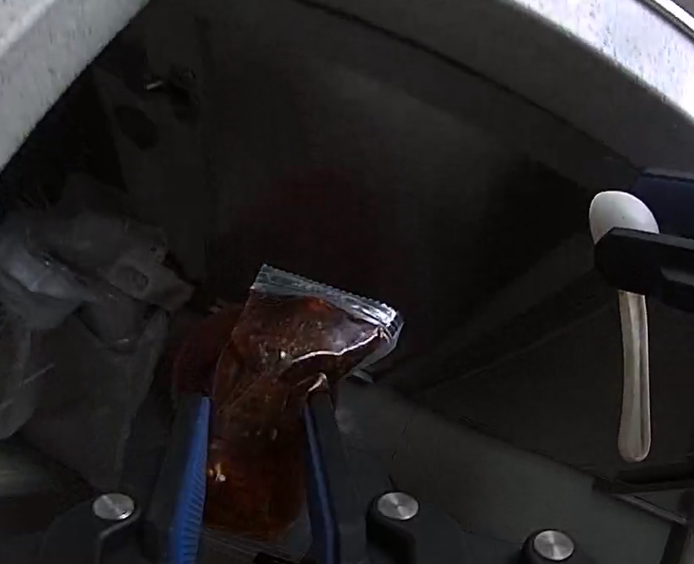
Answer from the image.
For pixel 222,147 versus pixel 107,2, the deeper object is pixel 222,147.
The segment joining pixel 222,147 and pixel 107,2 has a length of 24 cm.
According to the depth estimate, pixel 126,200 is 58 cm from the camera.
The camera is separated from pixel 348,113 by 33 cm.
